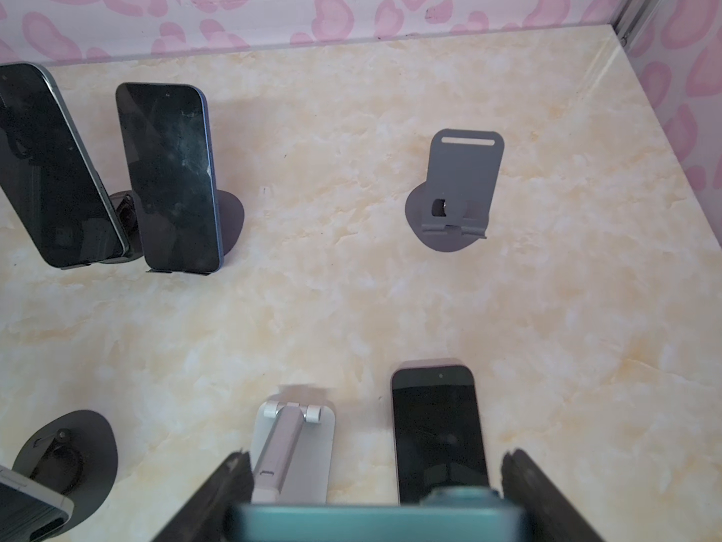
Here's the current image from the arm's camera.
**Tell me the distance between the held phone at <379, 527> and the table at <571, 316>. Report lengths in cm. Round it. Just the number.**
30

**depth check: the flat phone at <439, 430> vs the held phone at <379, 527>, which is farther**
flat phone

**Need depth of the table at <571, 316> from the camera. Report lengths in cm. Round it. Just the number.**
30

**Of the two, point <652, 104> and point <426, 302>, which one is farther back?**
point <652, 104>

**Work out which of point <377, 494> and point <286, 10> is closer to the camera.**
point <377, 494>

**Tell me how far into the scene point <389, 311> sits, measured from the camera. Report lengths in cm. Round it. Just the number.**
32

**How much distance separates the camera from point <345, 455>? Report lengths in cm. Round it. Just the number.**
27

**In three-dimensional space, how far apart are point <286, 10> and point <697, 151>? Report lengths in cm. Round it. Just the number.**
54

